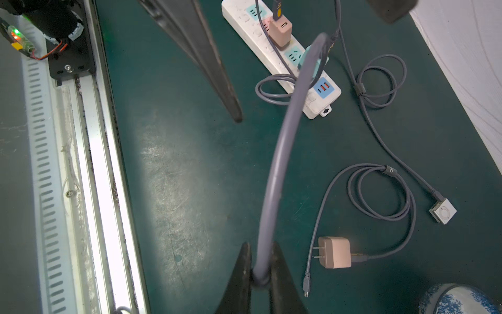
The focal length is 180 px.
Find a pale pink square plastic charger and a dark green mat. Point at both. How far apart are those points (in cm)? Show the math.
Pale pink square plastic charger: at (335, 251), depth ≈ 28.5 cm
Dark green mat: at (190, 177), depth ≈ 31.9 cm
Offset in the image plane ≈ 27.0 cm
Depth offset = 31.9 - 28.5 = 3.4 cm
Distance = √(offset in the image plane² + depth offset²) = √(27.0² + 3.4²) = 27.2 cm
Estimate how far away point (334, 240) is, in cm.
28.9
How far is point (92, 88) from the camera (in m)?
0.34
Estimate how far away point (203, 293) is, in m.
0.28
